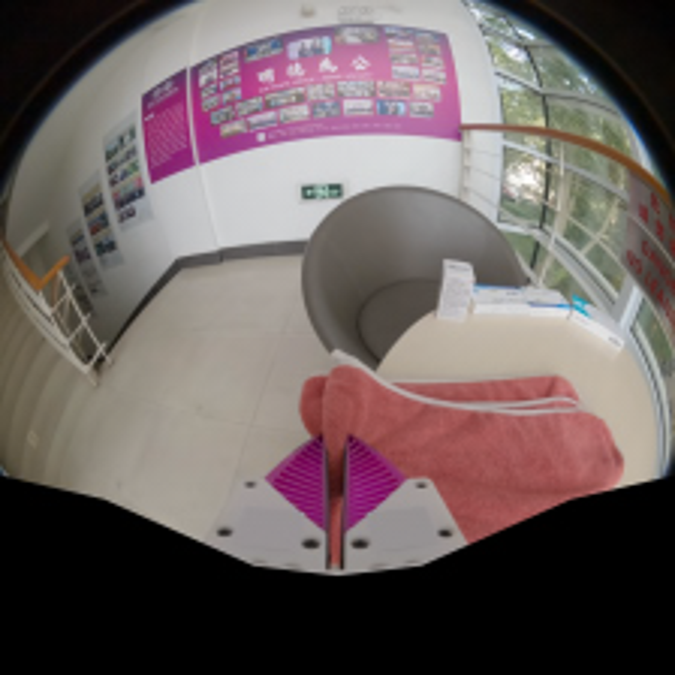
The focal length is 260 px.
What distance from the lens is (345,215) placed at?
0.866 m

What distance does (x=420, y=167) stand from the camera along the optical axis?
5.478ft

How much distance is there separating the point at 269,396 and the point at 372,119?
2.002 meters

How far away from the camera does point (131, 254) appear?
7.813ft

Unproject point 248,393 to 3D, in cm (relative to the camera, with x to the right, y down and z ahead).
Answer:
(-44.0, 27.8, 122.9)

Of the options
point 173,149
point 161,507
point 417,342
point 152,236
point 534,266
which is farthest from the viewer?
point 152,236

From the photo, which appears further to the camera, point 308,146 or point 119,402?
point 308,146

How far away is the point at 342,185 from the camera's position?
1872 millimetres

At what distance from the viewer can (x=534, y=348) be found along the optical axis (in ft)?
0.983

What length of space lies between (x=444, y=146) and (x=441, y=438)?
215.1 centimetres

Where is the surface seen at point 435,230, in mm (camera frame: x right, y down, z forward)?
(370, -403, 898)

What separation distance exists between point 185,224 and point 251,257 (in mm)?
819

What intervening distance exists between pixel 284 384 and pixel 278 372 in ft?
0.294

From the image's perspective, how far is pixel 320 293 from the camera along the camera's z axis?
0.781 meters

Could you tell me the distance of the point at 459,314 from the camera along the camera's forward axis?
0.351 metres

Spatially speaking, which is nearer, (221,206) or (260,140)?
(260,140)

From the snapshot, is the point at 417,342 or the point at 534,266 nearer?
the point at 417,342

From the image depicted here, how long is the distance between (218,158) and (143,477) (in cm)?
239.9

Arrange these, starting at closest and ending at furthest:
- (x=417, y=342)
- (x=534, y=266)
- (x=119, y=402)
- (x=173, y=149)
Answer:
(x=417, y=342) < (x=119, y=402) < (x=173, y=149) < (x=534, y=266)

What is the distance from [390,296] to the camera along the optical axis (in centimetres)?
91.5

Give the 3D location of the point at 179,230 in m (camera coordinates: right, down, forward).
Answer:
(-1.633, -1.092, 2.191)

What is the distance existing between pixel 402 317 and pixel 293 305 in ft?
3.414

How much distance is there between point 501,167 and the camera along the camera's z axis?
149.9 cm
